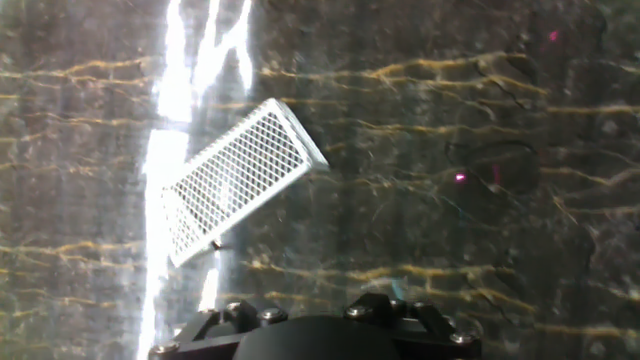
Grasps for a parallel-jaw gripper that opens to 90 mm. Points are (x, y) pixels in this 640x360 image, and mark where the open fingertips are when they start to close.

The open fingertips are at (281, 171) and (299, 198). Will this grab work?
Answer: Yes

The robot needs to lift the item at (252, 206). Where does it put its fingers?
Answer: [[244, 194], [266, 228]]

